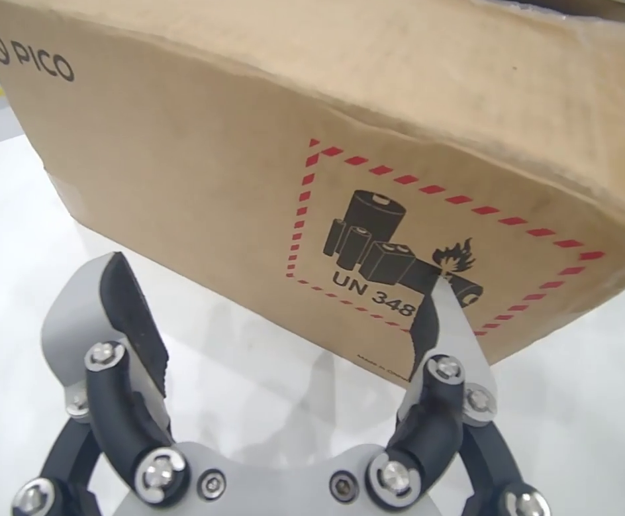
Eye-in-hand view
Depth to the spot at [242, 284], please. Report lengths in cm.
It's roughly 19.7 cm from the lens.
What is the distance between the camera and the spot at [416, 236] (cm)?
It's about 11.6 cm away.
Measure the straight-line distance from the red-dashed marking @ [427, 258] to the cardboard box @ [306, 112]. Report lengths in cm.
Estimated: 6.7 cm.
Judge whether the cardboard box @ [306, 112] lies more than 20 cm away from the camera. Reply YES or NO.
NO
